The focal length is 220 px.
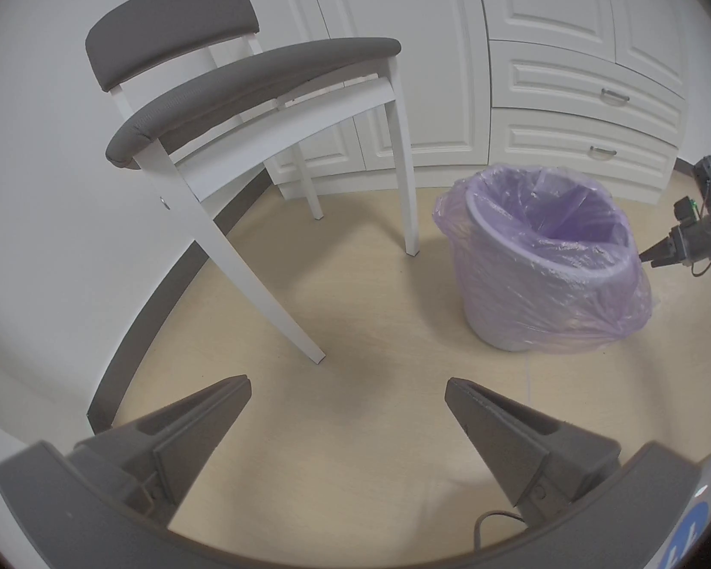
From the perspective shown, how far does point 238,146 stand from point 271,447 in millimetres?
457

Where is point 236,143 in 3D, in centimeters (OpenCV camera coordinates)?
(-10.8, -12.8, 16.4)

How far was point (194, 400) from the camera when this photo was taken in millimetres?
64

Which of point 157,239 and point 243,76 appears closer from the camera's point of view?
point 243,76

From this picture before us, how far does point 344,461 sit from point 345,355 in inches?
7.43

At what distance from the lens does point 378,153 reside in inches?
25.56

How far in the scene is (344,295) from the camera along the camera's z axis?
0.514 metres

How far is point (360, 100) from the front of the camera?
0.237m

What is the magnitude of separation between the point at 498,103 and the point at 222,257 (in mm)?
730

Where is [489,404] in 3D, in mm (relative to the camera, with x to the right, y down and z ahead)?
(47, 42, 66)

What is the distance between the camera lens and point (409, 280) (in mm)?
497

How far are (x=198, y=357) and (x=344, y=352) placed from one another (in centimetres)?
40.0

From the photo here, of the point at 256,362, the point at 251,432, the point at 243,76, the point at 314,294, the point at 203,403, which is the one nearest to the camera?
the point at 203,403

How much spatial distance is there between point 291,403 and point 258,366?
0.391 ft

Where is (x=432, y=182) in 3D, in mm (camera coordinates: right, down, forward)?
(267, -346, 697)

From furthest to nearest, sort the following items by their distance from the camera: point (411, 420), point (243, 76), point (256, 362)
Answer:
point (256, 362) → point (411, 420) → point (243, 76)

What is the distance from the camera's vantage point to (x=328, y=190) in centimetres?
82.3

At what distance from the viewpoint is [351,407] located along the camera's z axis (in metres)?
0.359

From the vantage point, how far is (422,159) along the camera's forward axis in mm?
632

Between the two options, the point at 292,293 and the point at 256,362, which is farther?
the point at 292,293

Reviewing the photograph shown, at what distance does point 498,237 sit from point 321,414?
0.379m

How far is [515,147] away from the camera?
50.8 cm

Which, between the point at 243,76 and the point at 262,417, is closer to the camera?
the point at 243,76
